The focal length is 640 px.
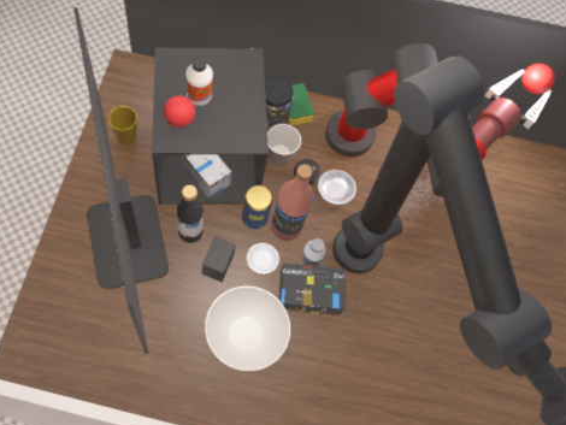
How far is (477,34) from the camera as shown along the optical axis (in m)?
1.653

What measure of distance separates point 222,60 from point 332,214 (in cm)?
47.2

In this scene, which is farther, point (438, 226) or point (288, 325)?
point (438, 226)

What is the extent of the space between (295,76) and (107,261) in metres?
0.829

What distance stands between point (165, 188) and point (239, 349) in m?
0.440

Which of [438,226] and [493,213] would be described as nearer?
[493,213]

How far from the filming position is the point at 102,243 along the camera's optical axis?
4.952ft

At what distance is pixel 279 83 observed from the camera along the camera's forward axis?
1.588 meters

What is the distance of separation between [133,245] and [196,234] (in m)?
0.152

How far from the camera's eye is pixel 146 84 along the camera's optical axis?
1714mm

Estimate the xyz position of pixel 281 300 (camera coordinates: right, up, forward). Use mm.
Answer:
(-5, -199, 1464)

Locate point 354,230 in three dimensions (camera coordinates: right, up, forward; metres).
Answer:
(0.155, -0.039, 1.417)

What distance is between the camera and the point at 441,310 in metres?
1.560

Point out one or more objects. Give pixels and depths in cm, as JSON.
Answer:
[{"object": "block", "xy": [218, 259], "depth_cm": 146.5}, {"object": "cup", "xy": [283, 143], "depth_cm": 167.7}, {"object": "sponge", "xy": [300, 106], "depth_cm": 169.8}]

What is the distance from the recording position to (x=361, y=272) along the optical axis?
156.1 centimetres

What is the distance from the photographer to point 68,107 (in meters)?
2.408

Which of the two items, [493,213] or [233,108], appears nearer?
[493,213]

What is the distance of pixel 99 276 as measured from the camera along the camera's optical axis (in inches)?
58.14
